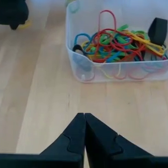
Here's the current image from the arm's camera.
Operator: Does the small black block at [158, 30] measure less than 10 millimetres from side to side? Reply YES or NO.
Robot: NO.
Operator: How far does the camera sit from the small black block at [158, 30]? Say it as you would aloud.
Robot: Three hundred millimetres.
